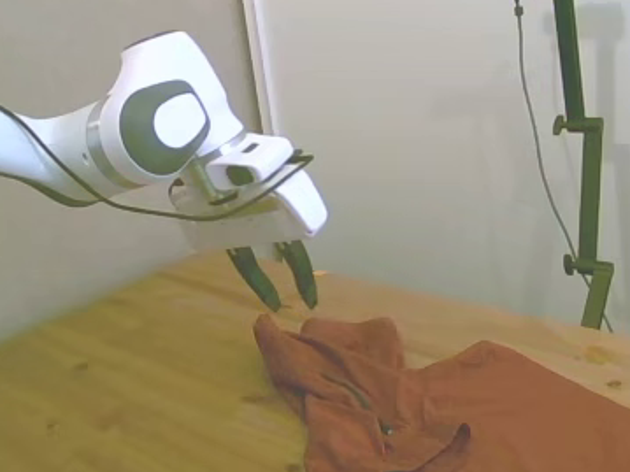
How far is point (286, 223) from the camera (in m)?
0.755
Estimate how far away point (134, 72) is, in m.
0.689
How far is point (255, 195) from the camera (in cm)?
75.9
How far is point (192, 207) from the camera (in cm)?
82.9
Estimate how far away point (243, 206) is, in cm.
78.3
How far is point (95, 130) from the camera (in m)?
0.662
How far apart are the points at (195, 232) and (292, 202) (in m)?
0.176
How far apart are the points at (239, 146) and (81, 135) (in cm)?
16.4
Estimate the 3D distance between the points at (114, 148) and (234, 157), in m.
0.134
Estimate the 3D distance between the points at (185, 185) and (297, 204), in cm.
17.7
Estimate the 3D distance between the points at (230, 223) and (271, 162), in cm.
11.9
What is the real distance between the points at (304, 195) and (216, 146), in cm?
10.6
